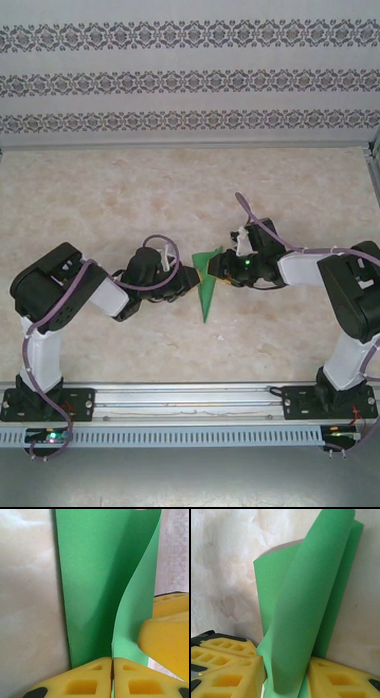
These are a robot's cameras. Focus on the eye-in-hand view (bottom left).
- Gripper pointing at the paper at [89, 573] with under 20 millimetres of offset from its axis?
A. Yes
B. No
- B
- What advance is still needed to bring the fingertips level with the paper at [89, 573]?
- 13 millimetres
